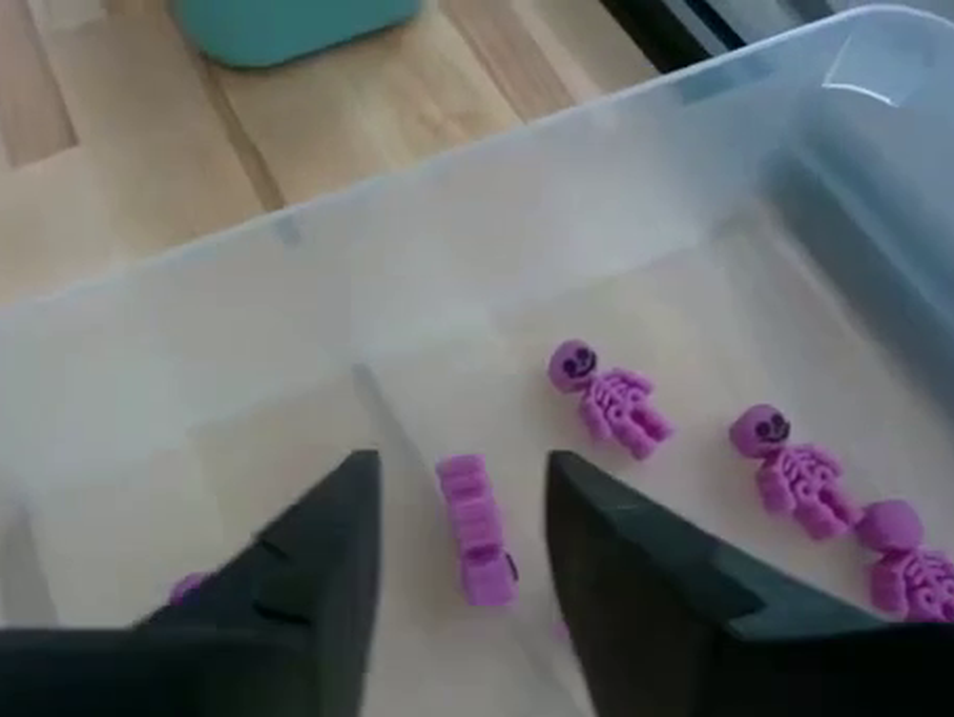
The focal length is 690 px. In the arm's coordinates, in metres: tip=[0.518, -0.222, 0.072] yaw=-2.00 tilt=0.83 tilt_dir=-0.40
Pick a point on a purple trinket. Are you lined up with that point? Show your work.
Purple trinket: pixel (473, 535)
Spot straight below the gripper: (463, 564)
Offset right in the image ≈ 0.003 m
Offset up in the image ≈ 0.006 m
Image right, in the arm's axes = (cos(yaw), sin(yaw)) = (cos(-2.00), sin(-2.00)) = (-0.416, -0.909)
Image up, in the arm's axes = (-sin(yaw), cos(yaw)) = (0.909, -0.416)
Move = offset right * image right + offset up * image up = 0.003 * (-0.416, -0.909) + 0.006 * (0.909, -0.416) = (0.004, -0.005) m
New position = tip + move = (0.518, -0.222) + (0.004, -0.005) = (0.522, -0.227) m
Distance to move = sqrt(0.004^2 + (-0.005)^2) = 0.006 m
Lined up (within 0.02 m)? 0.006 < 0.02, so yes
